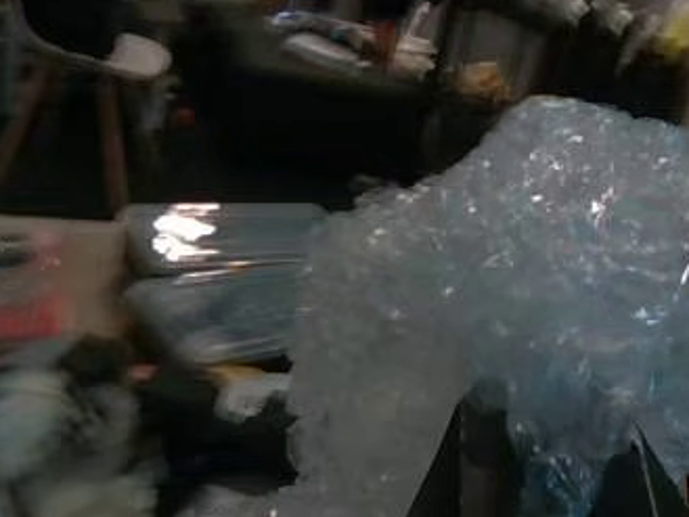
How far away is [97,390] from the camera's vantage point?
1.178ft

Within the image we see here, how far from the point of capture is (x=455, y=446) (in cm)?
8.4

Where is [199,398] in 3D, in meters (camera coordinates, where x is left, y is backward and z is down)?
(0.056, -0.352, 0.056)

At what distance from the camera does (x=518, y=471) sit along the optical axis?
8.0cm

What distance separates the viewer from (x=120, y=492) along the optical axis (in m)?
0.323

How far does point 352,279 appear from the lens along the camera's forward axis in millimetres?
128

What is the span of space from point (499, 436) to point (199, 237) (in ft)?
1.721

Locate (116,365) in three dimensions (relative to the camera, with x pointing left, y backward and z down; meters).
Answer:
(0.094, -0.376, 0.045)

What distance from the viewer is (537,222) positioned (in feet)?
0.349

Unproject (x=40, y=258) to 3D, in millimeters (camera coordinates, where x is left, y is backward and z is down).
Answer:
(187, -567, 1)

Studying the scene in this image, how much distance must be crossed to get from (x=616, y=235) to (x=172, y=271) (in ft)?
1.524

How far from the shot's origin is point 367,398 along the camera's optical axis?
0.397ft

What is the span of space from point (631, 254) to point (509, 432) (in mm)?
28

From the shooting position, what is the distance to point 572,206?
0.107 m

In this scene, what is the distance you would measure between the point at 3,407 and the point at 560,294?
0.293m

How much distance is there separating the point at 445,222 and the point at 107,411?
267 mm

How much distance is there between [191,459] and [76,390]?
54 mm

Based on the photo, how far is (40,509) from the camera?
31.1cm
